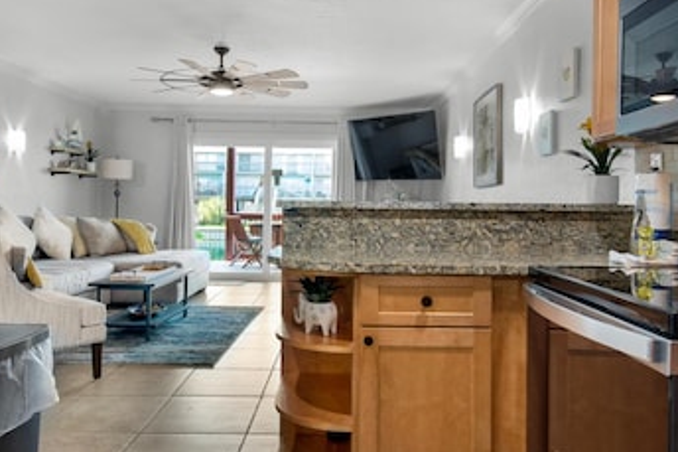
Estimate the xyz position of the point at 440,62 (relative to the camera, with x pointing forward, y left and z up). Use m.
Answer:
(5.75, -0.96, 1.55)

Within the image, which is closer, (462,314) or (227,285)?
(462,314)

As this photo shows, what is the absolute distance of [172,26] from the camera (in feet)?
15.1

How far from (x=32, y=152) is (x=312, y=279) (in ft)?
17.7

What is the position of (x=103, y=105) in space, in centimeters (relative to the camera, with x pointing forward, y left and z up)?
(808, 315, 162)

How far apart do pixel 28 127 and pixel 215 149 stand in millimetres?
2553

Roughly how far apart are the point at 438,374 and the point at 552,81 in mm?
2306

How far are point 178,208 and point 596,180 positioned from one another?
20.6 ft

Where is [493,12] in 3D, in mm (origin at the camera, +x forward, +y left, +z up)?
(4244, -1080, 1495)

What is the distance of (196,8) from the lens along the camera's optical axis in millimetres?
4176

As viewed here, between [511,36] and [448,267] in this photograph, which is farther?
[511,36]

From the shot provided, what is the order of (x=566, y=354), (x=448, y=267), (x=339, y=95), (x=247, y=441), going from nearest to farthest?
(x=566, y=354), (x=448, y=267), (x=247, y=441), (x=339, y=95)

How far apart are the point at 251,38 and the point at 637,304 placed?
433 centimetres

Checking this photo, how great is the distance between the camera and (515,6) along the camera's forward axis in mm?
4109

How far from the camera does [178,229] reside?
816 centimetres

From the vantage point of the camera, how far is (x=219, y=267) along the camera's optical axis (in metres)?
8.55

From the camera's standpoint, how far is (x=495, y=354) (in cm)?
195

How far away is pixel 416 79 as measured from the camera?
656 centimetres

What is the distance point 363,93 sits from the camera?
7263mm

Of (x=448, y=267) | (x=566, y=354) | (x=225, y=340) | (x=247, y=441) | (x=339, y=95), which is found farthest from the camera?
(x=339, y=95)

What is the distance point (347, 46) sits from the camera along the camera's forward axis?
5.21m

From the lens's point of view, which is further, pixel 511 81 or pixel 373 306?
pixel 511 81

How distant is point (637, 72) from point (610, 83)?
330 millimetres
